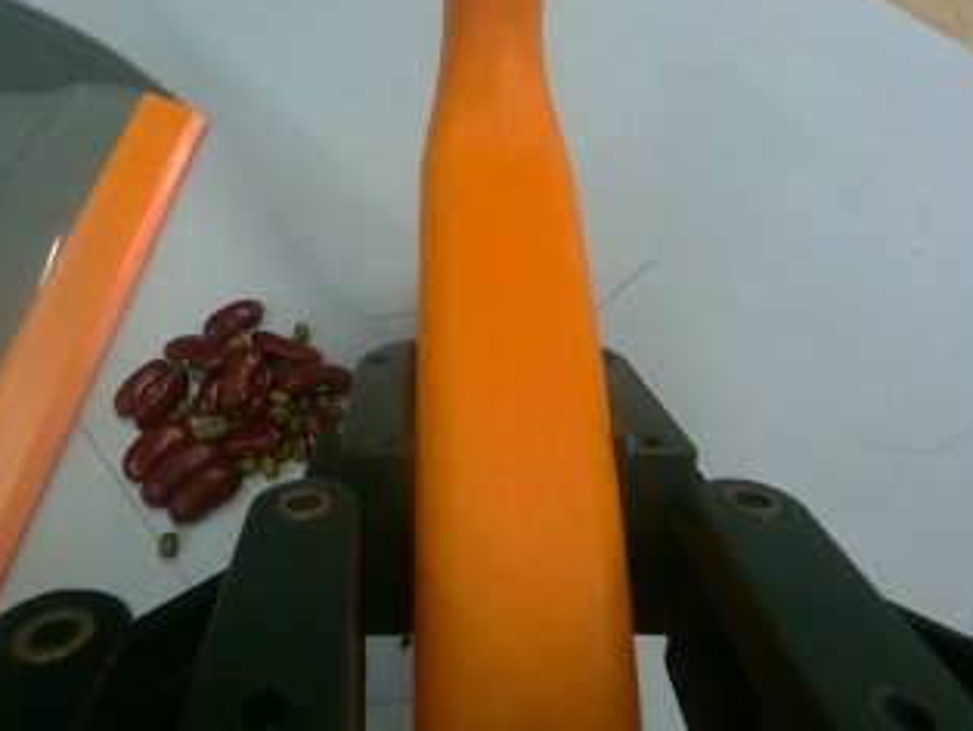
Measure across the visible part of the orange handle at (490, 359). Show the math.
True span: about 2.2 cm
Endpoints: (419, 359), (599, 359)
Span in the image = 599 - 419 = 180 px
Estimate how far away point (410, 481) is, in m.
0.078
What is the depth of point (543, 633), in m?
0.066
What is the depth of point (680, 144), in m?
0.201
